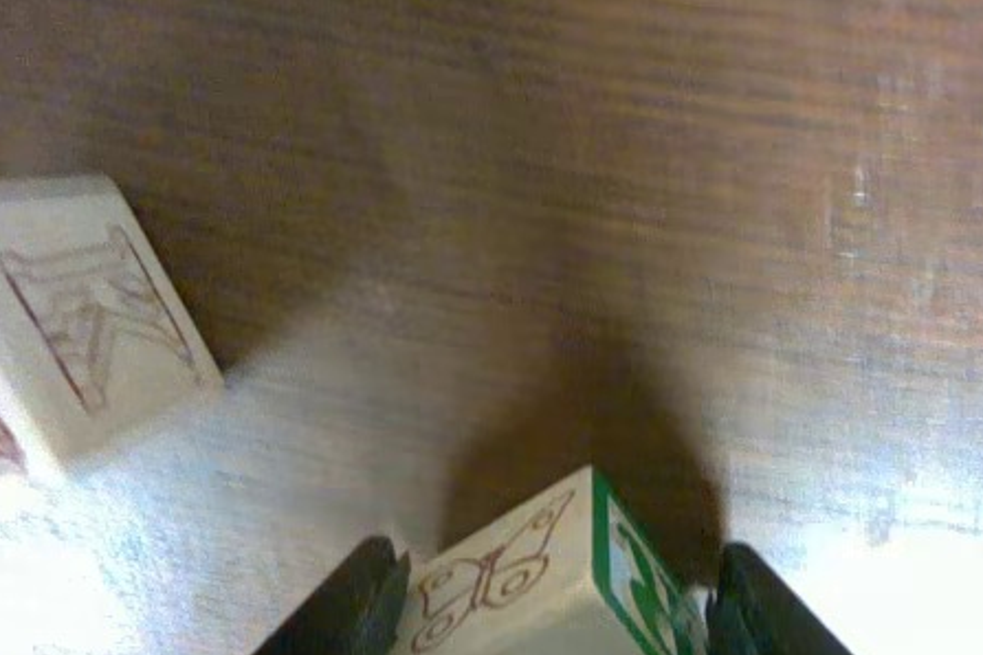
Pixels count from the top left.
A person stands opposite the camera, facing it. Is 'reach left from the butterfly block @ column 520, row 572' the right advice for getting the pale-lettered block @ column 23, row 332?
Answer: no
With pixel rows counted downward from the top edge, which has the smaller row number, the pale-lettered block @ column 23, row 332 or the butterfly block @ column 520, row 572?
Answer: the pale-lettered block
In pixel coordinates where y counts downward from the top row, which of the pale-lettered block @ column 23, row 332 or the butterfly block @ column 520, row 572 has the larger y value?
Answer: the butterfly block
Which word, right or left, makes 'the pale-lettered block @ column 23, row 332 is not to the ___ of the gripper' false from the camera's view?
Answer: left
